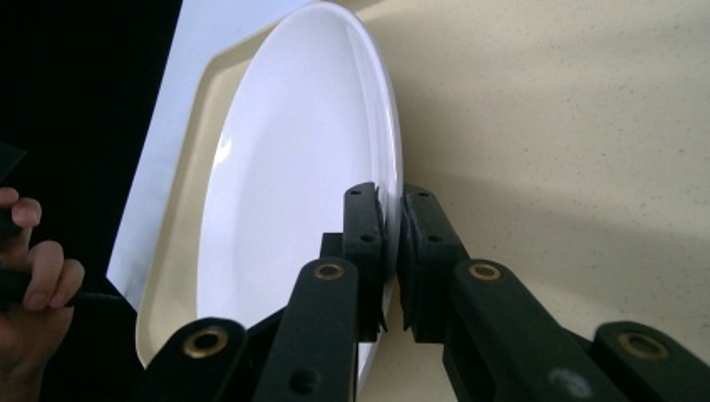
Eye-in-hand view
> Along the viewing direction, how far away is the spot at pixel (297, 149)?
200 millimetres
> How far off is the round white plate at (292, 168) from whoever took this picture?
202 millimetres
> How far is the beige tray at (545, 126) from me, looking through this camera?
113 millimetres
